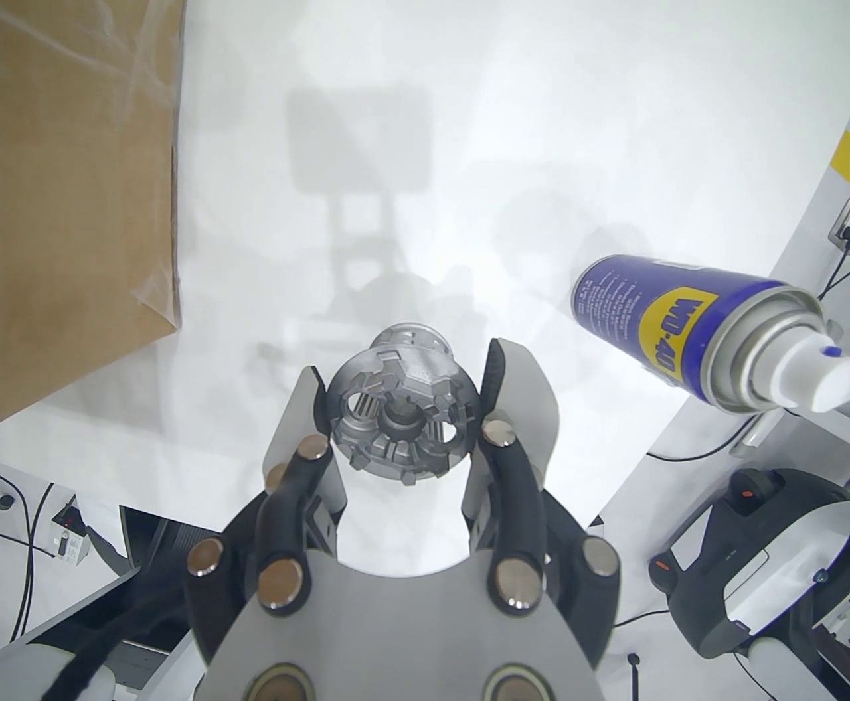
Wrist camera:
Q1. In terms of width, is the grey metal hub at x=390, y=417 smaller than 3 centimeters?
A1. nope

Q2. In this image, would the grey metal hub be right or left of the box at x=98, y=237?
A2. right

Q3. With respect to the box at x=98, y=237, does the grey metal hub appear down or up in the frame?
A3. down

